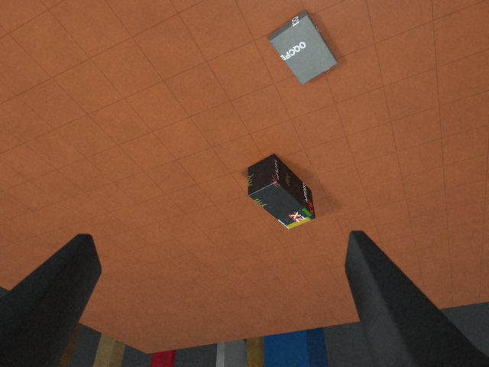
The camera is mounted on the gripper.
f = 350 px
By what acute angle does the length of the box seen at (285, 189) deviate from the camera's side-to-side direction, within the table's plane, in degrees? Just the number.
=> 52
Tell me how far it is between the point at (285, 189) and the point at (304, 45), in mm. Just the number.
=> 165
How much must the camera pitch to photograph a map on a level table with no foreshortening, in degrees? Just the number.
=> 48
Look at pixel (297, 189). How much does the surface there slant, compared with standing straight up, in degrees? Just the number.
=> 0
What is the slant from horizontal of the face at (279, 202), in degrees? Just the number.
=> 0
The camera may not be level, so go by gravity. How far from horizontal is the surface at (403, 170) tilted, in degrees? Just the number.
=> 0
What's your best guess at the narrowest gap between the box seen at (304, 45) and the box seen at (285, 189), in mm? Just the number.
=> 106
